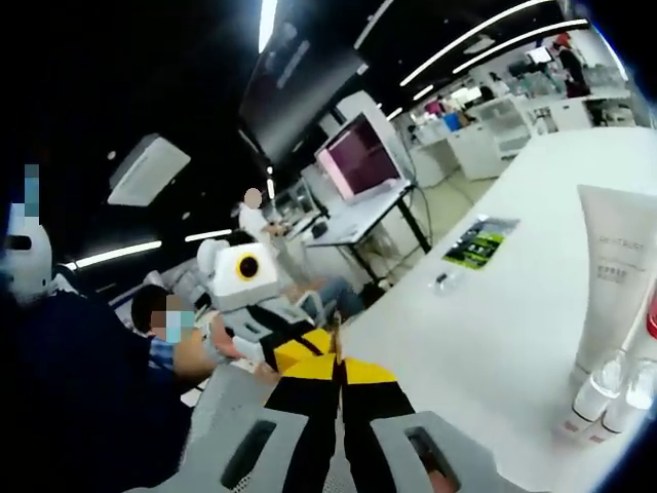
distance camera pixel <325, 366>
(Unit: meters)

Looks like 0.089 m.

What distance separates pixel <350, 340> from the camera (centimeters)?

Close to 39.9 cm.

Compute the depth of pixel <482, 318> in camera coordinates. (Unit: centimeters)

Maybe 24.3 cm.

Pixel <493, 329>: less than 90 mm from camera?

No.

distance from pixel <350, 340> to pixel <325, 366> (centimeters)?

The distance is about 33.1 cm.

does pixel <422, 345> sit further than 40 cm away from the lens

No.

